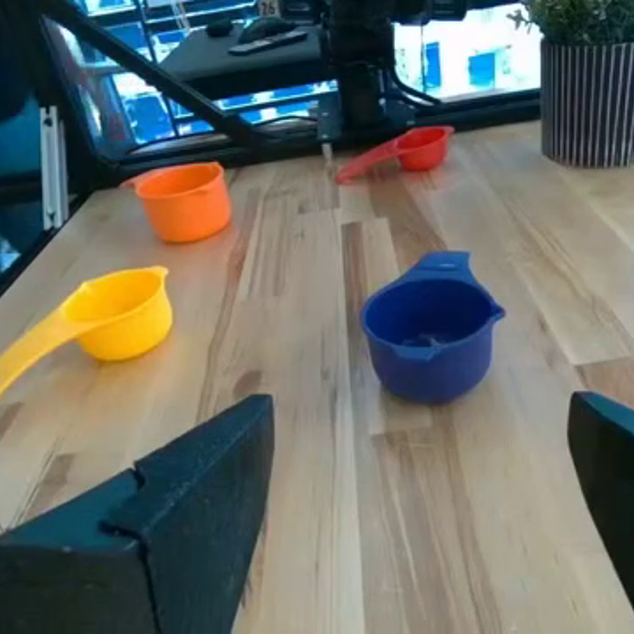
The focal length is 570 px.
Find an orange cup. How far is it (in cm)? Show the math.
Position in the image: (184, 196)
Edges: (146, 211), (225, 193)
Size in the image = sqrt((225 - 146)^2 + (211 - 193)^2) = 81 px
Physical size ≈ 7.6 cm
Depth = focal length * physical size / size in the image = 570 * 7.6 / 81 = 53.5 cm
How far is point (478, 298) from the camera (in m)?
0.335
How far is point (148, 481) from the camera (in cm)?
6.9
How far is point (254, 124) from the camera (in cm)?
78.1
